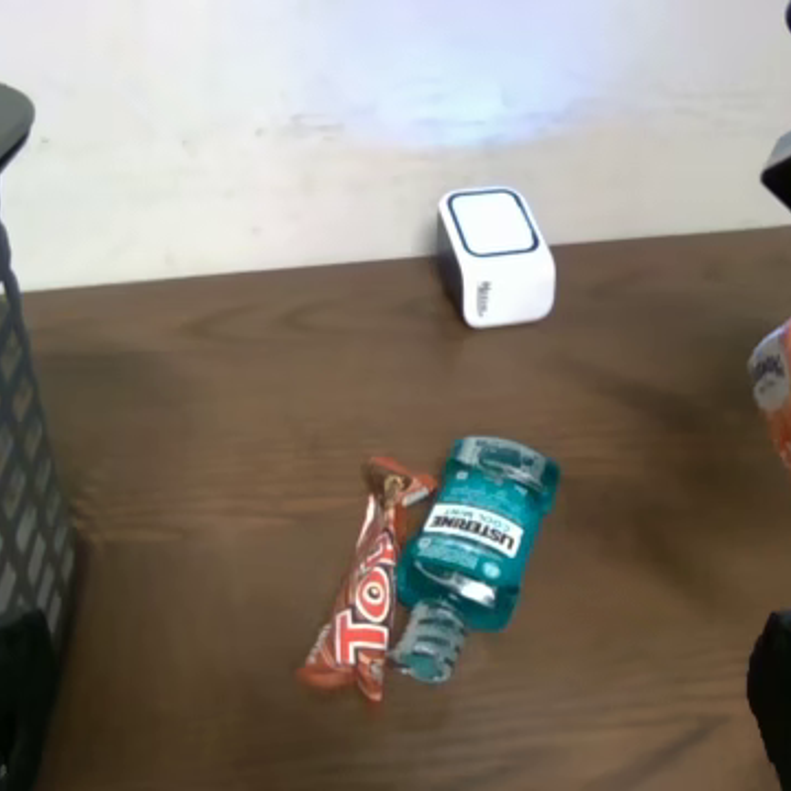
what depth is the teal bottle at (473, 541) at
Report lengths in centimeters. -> approximately 41.6 cm
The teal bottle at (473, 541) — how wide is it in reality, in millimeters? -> approximately 65 mm
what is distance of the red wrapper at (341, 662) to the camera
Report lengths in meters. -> approximately 0.376 m
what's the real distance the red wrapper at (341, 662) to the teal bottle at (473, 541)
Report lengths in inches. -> approximately 4.0 in
